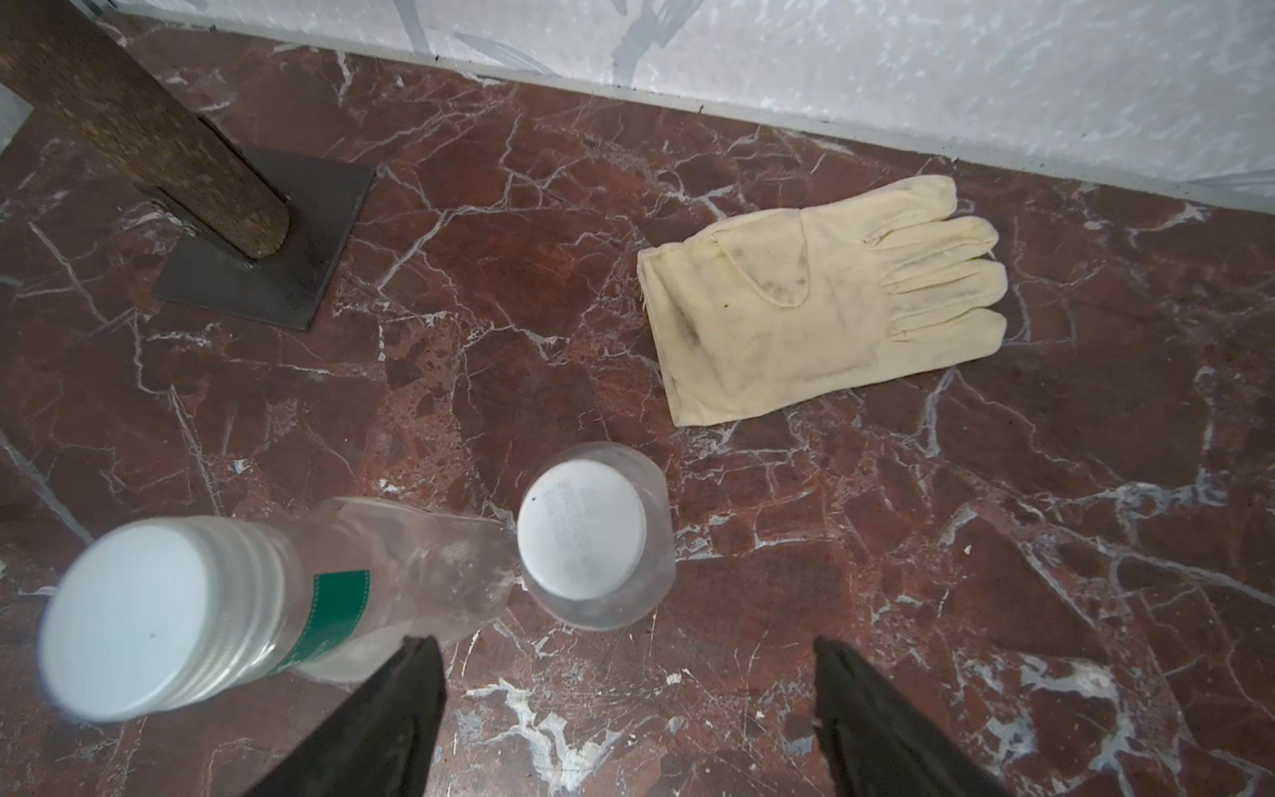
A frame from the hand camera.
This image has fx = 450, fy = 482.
Comparing the pale glove with the white cap near (582,519), the longer one in reality is the pale glove.
the white cap near (582,519) is the destination; in depth from the camera, the pale glove goes closer
To be horizontally centred in the photo, the bottle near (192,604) would need to move right.
